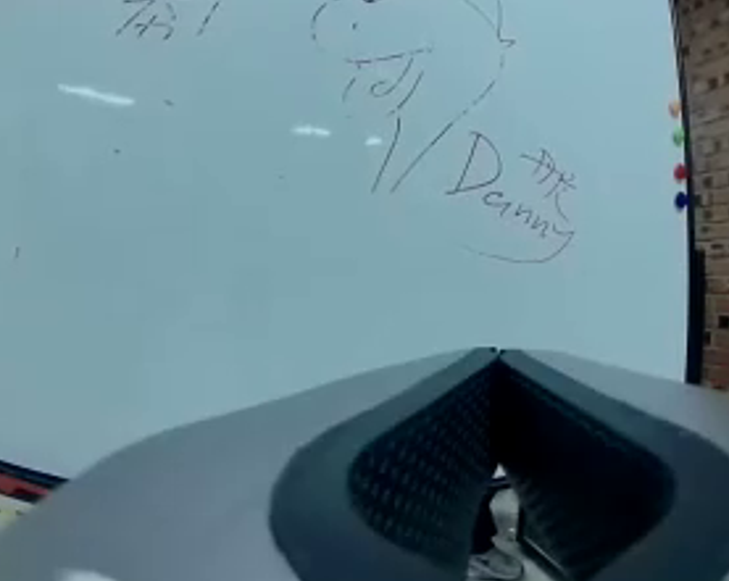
In this image, the depth of the surface at (277, 22) is roughly 39.3cm.
In this image, the depth of the surface at (251, 195) is roughly 41.7cm.
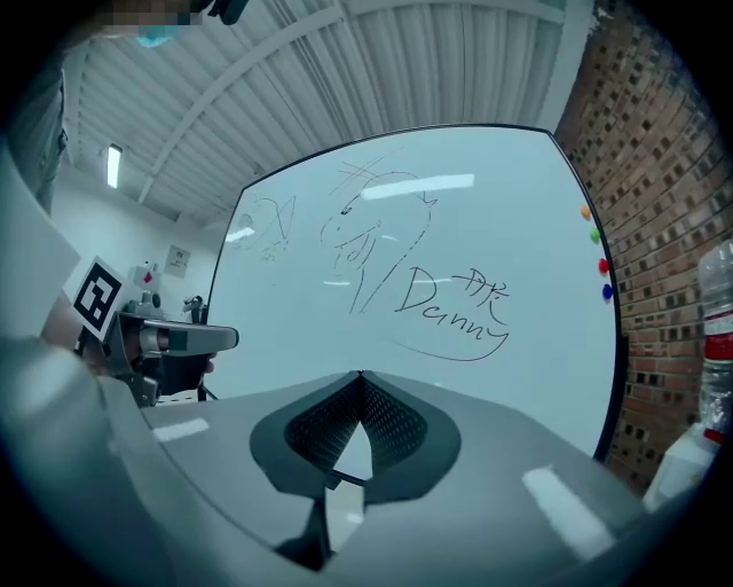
In this image, the depth of the surface at (234, 250) is roughly 55.6cm.
In this image, the depth of the surface at (436, 153) is roughly 34.8cm.
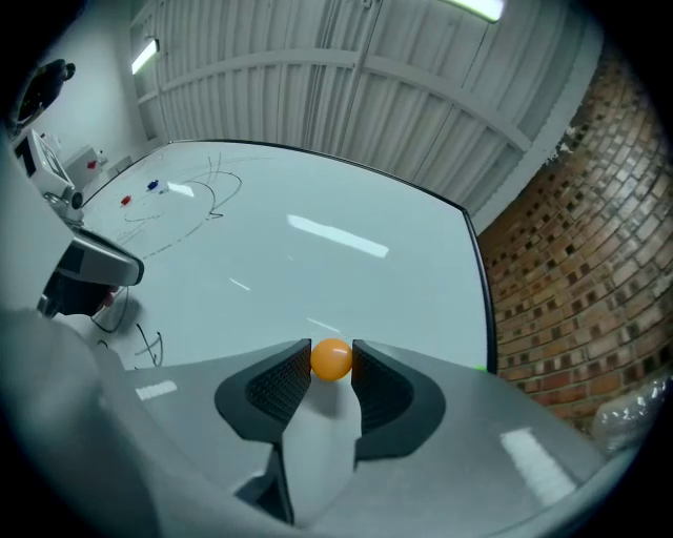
In this image, the depth of the surface at (237, 238) is roughly 17.3cm.
In this image, the depth of the surface at (432, 292) is roughly 17.2cm.
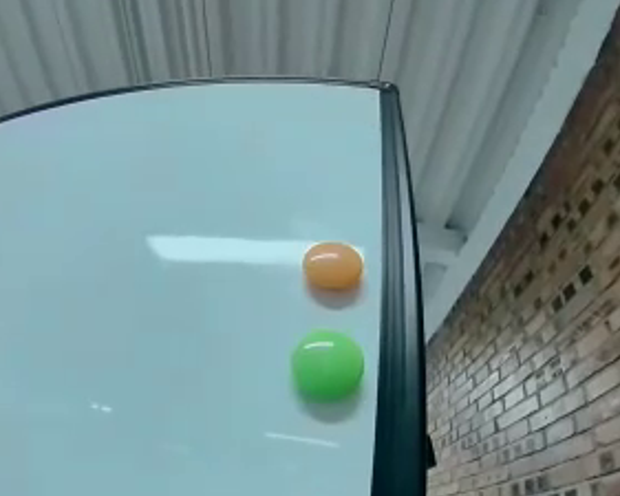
In this image, the depth of the surface at (151, 281) is roughly 15.4cm.
In this image, the depth of the surface at (488, 248) is roughly 143.0cm.
